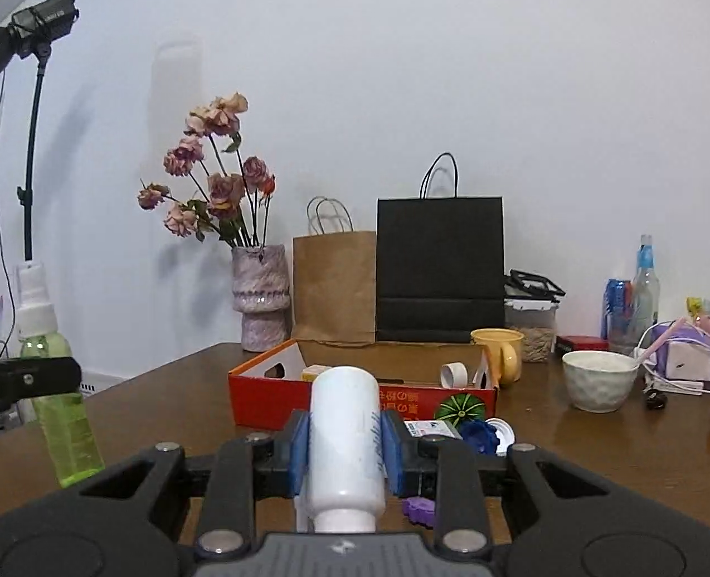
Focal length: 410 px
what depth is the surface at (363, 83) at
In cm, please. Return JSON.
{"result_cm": 91.2}

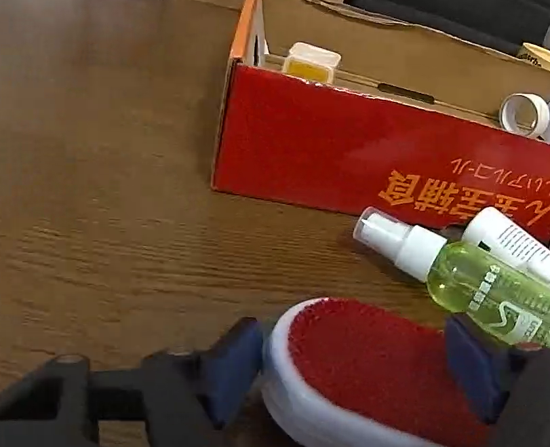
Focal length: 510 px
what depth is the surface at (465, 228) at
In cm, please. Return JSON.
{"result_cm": 27.6}

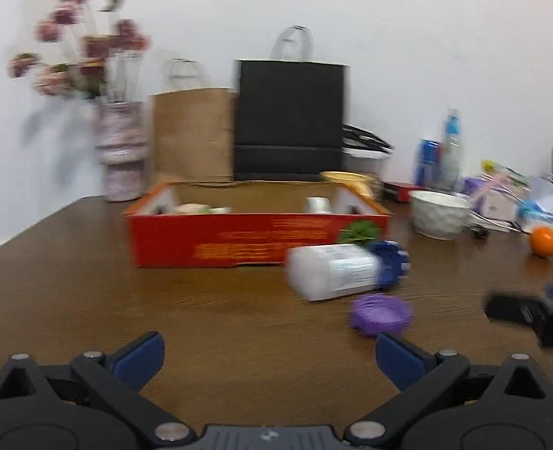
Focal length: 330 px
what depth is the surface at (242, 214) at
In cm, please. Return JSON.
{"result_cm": 39.1}

